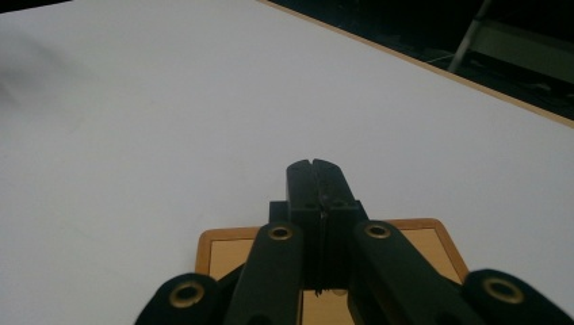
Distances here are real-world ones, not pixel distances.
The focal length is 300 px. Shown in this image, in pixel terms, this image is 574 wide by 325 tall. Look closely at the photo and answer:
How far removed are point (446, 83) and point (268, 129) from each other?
265 millimetres

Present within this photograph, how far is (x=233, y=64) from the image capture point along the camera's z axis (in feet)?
1.26

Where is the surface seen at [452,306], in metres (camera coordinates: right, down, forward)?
(0.028, 0.024, 0.049)

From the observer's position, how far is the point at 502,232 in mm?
243

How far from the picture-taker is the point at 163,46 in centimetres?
39.9

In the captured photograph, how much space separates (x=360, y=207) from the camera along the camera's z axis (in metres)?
0.08

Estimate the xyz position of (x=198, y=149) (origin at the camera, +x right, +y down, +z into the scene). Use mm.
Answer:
(-82, -12, 275)

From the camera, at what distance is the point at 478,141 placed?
32.0cm

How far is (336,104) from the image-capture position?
0.34m

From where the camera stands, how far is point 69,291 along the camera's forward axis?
18.3 centimetres

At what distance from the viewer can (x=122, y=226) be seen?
21.5 cm

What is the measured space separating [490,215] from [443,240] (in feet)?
0.29

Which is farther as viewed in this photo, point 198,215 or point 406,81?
point 406,81

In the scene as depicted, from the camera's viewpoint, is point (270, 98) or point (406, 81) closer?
point (270, 98)

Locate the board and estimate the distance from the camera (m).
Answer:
[224,251], 0.185 m

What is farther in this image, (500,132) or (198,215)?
(500,132)

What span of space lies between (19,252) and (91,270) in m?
0.05

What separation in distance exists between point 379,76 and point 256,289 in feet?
1.28
